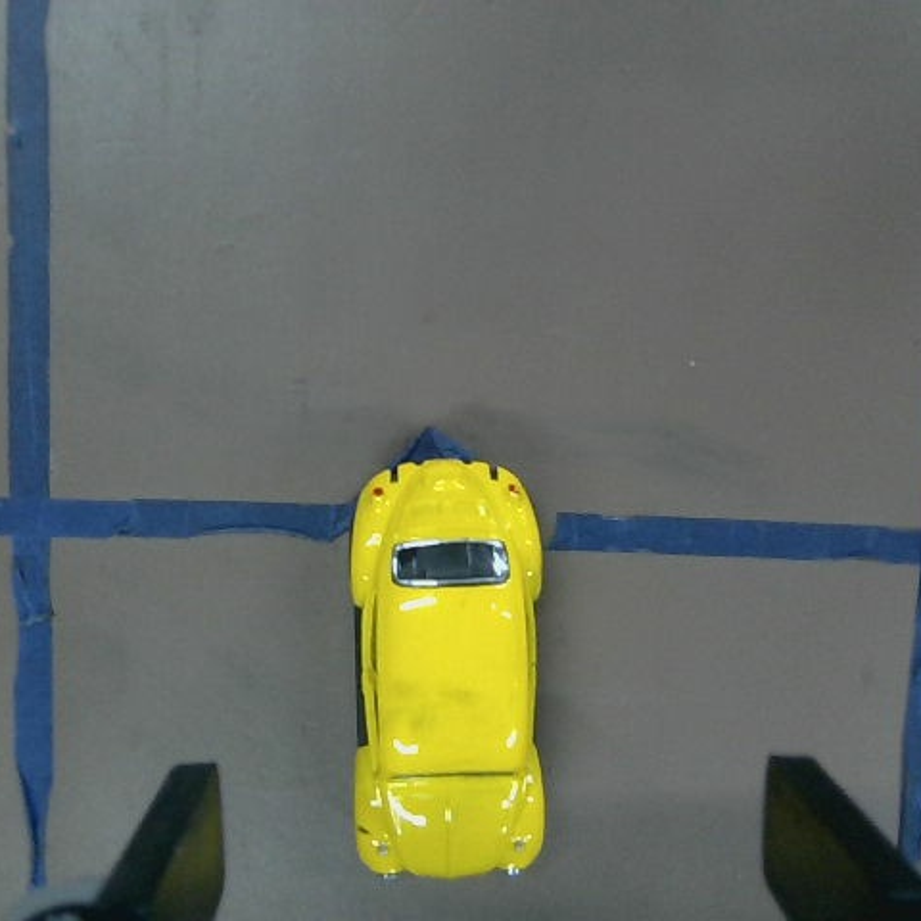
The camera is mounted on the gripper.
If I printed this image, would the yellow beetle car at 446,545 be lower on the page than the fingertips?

no

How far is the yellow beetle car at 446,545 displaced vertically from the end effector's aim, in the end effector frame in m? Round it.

0.04 up

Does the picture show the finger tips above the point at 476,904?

yes

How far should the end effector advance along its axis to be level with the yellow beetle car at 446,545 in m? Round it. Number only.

0.05

